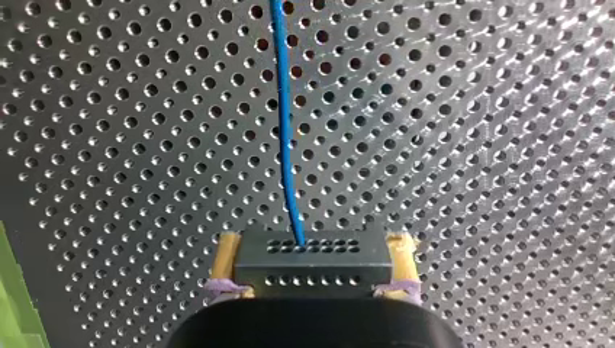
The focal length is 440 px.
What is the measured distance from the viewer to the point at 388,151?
0.319 meters

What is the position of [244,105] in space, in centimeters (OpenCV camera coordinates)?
(-4.6, -5.7, 30.8)

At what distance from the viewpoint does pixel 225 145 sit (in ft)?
1.034

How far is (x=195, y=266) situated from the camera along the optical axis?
0.354 m

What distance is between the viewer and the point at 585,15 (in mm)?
285

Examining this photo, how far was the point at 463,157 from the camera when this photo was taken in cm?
32.1

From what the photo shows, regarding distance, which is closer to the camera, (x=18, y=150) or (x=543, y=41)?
(x=543, y=41)

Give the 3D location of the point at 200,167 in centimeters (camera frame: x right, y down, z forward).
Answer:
(-8.1, -1.4, 32.6)

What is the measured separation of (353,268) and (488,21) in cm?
23.9

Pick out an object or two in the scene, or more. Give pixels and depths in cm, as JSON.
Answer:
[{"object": "perforated table", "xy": [470, 145], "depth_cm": 31.8}]

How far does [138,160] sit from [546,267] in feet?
1.093

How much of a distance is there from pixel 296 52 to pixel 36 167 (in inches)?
8.11

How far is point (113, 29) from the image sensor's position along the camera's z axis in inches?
11.15

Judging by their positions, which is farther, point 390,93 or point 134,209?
point 134,209

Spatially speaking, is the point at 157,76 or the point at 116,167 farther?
the point at 116,167

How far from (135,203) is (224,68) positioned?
12.4 centimetres

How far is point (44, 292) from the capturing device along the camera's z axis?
0.362 meters

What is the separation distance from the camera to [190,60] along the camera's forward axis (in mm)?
291
